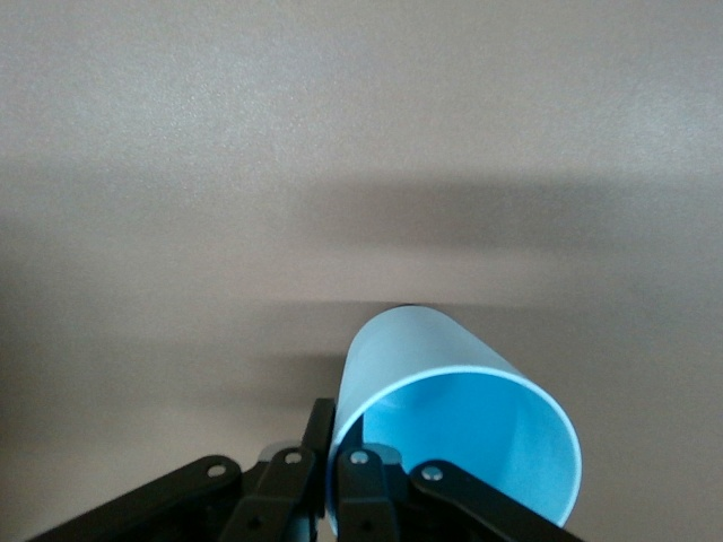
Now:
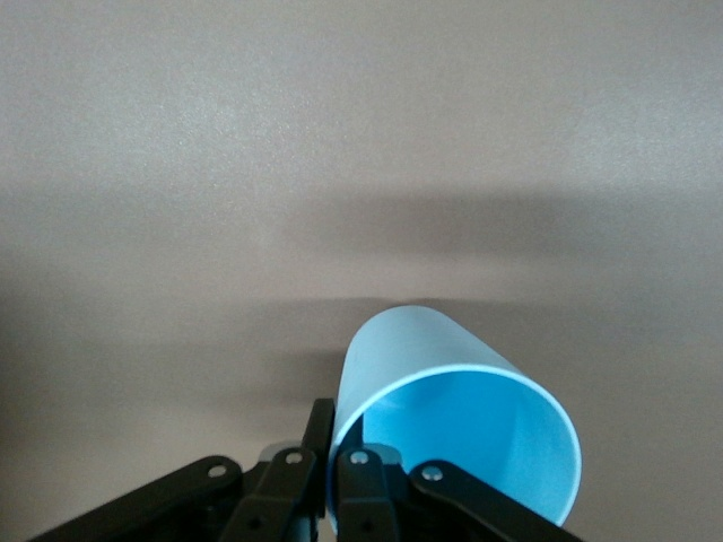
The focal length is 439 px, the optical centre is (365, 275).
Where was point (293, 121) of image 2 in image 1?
[301, 99]
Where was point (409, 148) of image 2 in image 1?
[429, 130]
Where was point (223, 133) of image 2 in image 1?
[224, 113]
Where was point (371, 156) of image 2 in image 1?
[386, 138]
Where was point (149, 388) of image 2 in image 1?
[147, 388]
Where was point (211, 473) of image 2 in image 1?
on the gripper
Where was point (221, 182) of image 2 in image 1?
[223, 166]
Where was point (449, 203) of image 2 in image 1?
[472, 191]
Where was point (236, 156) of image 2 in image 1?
[239, 138]
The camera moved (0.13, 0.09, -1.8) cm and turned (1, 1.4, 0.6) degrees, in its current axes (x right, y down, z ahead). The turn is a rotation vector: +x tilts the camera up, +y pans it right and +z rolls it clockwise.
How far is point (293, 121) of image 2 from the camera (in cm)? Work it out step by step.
In image 1: (301, 99)
Lens distortion: small
With the camera's turn undone = (301, 99) rotated by (-1, -1.4, -0.6) degrees = (289, 108)
Shift in y = 108 - 121 = -13 px
Pixels from centre = 108 - 275 = -167 px
Depth = (focal length · move down - pixels from centre · move ahead) / shift = (439 · 0.09 - (-167) · (-1.8)) / (-13) = (39.51 - 300.6) / (-13) = -261.09 / (-13) = 20.1 cm
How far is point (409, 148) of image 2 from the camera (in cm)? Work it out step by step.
In image 1: (429, 130)
Lens distortion: small
With the camera's turn undone = (429, 130) rotated by (-1, -1.4, -0.6) degrees = (416, 138)
Shift in y = 138 - 148 = -10 px
Pixels from centre = 138 - 275 = -137 px
Depth = (focal length · move down - pixels from centre · move ahead) / shift = (439 · 0.09 - (-137) · (-1.8)) / (-10) = (39.51 - 246.6) / (-10) = -207.09 / (-10) = 20.7 cm
